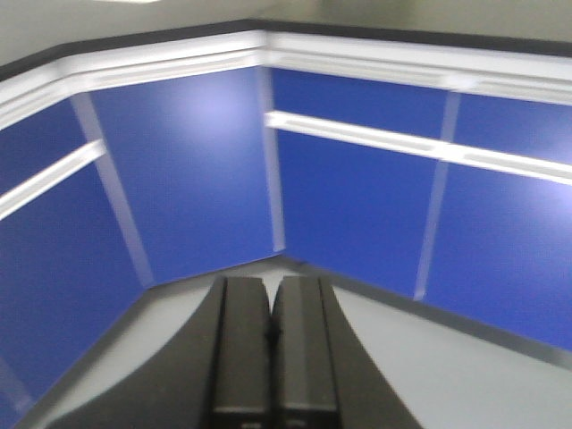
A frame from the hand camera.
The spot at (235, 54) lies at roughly 91.1 cm from the camera.
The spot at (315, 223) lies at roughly 113.9 cm from the camera.
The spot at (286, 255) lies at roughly 125.9 cm from the camera.
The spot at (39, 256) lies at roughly 90.5 cm from the camera.
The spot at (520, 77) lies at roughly 71.4 cm from the camera.
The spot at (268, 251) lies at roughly 122.1 cm from the camera.
